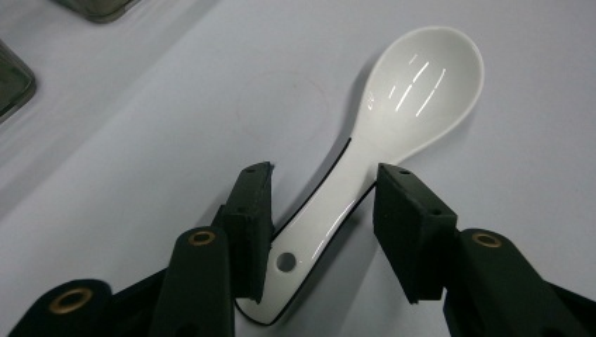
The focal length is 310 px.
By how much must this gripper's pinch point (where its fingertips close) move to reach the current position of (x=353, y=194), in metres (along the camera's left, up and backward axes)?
(-0.012, -0.003, -0.006)

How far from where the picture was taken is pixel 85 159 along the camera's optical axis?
0.116m

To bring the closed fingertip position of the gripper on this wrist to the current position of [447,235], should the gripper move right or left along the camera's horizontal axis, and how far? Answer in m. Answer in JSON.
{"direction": "right", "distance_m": 0.024}

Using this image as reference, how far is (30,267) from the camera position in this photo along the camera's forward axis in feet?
0.329

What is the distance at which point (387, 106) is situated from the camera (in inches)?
5.25

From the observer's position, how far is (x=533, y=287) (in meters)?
0.052

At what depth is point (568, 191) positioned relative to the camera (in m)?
0.131

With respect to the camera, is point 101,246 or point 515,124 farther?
point 515,124

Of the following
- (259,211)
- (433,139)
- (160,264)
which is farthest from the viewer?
(433,139)

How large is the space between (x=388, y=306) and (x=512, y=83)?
128 mm

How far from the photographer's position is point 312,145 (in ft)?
0.420

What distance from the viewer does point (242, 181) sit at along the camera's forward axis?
0.085m

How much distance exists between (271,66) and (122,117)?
0.223 ft

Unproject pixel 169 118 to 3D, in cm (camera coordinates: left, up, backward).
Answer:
(5.4, 2.1, -12.7)

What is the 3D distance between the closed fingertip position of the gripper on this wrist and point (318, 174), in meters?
0.011

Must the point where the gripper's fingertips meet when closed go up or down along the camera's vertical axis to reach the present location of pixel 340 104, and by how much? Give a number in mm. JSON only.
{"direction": "up", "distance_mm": 36}

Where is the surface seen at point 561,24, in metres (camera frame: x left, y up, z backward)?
(-0.150, 0.082, -0.173)

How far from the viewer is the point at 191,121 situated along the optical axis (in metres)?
0.127

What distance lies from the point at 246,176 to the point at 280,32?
0.309 feet

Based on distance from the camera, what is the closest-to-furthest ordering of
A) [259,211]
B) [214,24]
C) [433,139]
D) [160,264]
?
[259,211], [160,264], [433,139], [214,24]

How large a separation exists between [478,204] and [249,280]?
10.1 cm

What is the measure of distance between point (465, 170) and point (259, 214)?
0.327 feet

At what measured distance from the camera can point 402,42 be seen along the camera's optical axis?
138mm

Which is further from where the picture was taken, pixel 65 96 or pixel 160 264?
pixel 65 96

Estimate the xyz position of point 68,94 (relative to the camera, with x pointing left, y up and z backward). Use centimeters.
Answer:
(9.6, 3.1, -12.7)

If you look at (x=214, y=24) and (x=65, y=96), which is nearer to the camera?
(x=65, y=96)

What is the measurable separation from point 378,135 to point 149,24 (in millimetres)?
120
